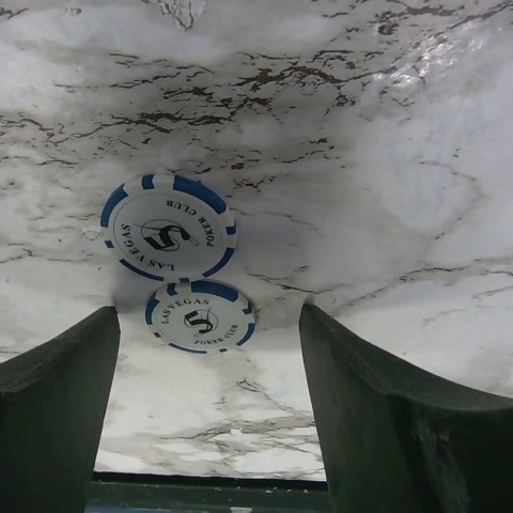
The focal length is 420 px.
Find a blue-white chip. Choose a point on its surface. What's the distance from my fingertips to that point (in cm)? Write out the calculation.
Where the fingertips would meet: pixel (209, 314), depth: about 14.9 cm
Blue-white chip: pixel (203, 317), depth: about 15.3 cm
Forward = object depth - fingertip depth = 15.3 - 14.9 = 0.4 cm
Right of the fingertips: about -0.2 cm
Down from the fingertips: about 0.2 cm
Straight-line distance = sqrt(forward^2 + right^2 + down^2) = sqrt(0.4^2 + (-0.2)^2 + 0.2^2) = 0.5 cm
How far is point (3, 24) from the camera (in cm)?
8.7
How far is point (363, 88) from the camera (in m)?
0.09
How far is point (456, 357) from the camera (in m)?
0.16
